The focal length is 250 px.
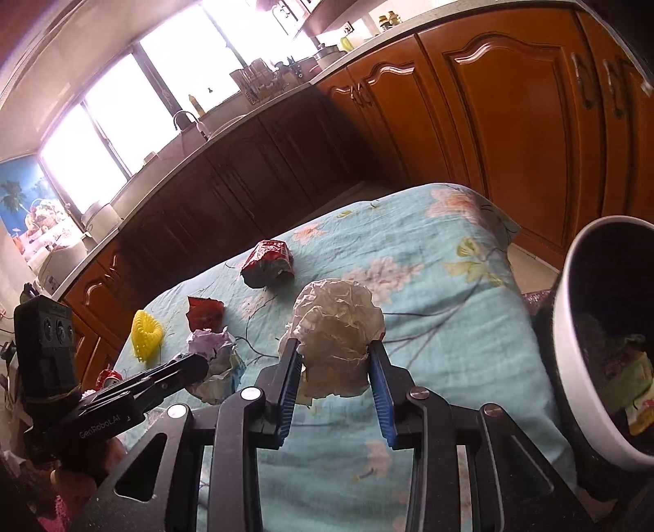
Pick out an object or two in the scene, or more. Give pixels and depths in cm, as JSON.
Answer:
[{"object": "crumpled white tissue ball", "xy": [337, 331], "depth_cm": 11.0}]

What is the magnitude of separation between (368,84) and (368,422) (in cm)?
103.2

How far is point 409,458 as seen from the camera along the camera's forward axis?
120 mm

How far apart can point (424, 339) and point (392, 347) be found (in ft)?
0.08

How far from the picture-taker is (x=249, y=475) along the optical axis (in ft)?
0.15

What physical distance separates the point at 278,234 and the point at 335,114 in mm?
790

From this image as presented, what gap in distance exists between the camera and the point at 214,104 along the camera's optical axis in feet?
4.42

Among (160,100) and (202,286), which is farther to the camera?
(160,100)

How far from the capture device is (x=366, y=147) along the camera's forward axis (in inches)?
45.04

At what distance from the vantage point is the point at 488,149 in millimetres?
521

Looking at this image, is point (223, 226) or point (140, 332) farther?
point (223, 226)

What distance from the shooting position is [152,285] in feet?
4.19

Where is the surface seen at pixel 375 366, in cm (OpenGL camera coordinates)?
(1.8, -3.4, -9.7)

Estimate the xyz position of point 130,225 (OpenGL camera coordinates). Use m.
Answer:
(-1.239, 0.340, -1.160)

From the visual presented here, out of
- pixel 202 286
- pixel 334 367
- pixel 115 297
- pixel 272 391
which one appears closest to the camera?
pixel 272 391

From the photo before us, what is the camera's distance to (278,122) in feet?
3.83

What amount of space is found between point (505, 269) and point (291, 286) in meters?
0.23

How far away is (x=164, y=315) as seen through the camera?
483mm
